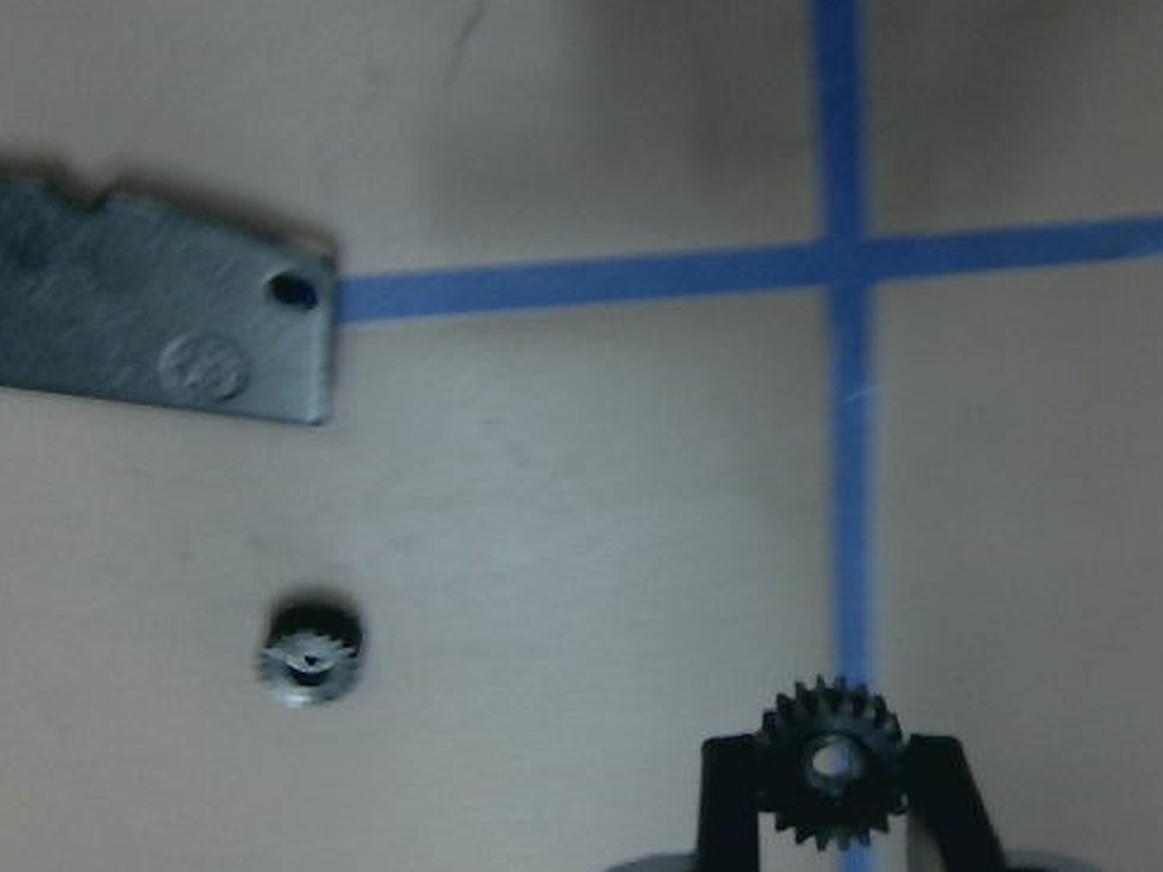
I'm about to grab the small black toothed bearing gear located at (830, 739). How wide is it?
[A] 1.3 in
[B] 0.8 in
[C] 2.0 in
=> [B]
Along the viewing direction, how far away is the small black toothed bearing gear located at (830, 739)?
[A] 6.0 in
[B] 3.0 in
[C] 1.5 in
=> [A]
